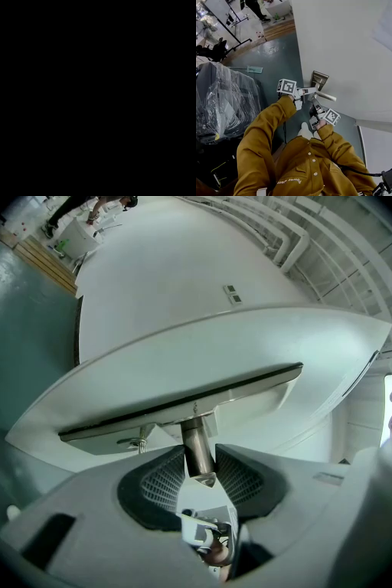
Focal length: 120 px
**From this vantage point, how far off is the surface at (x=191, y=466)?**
That's 108 millimeters.

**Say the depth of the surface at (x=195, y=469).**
Looks like 107 millimeters.

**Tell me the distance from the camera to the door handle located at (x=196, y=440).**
The depth is 114 millimeters.

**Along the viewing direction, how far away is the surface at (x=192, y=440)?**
It's about 114 millimeters away.

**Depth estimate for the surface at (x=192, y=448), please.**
The camera is 111 millimeters from the surface at (x=192, y=448).

